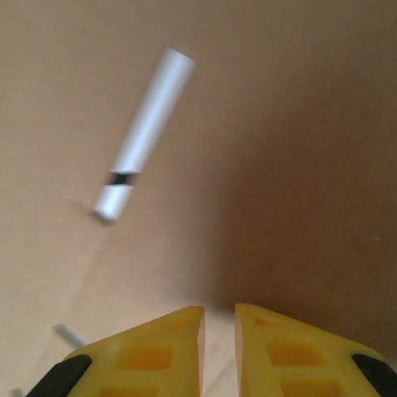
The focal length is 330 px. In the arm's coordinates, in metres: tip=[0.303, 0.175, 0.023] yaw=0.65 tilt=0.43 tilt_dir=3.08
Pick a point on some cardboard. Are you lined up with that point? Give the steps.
Cardboard: pixel (304, 124)
Spot straight below the gripper: (229, 308)
Gap right in the image ~ 0.021 m
Gap up in the image ~ 0.054 m
Image right, in the arm's axes = (cos(yaw), sin(yaw)) = (cos(0.65), sin(0.65)) = (0.796, 0.605)
Image up, in the arm's axes = (-sin(yaw), cos(yaw)) = (-0.605, 0.796)
Move = gap right * image right + gap up * image up = 0.021 * (0.796, 0.605) + 0.054 * (-0.605, 0.796) = (-0.016, 0.056) m
New position = tip + move = (0.303, 0.175) + (-0.016, 0.056) = (0.287, 0.231) m
Distance to move = sqrt((-0.016)**2 + 0.056**2) = 0.058 m
Lined up (within 0.02 m)? 0.058 >= 0.02, so no
